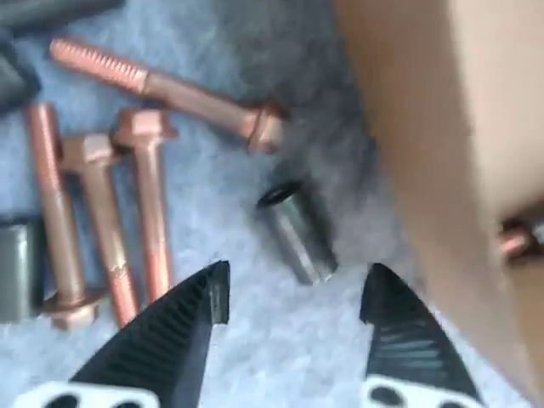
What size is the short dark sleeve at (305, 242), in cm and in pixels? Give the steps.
Physical span ~ 4.2 cm
Endpoints: (275, 185), (325, 279)
Span in pixels = sqrt((325 - 275)**2 + (279 - 185)**2) = 106 px
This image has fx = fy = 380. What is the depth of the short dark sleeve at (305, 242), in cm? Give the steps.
Distance from the camera = focal length * physical span / span in pixels = 380 * 4.2 / 106 = 15.1 cm
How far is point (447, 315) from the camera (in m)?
0.157
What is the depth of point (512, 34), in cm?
13.9
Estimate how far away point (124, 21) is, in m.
0.120
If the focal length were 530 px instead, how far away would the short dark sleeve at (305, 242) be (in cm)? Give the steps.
Distance from the camera = focal length * physical span / span in pixels = 530 * 4.2 / 106 = 21.0 cm
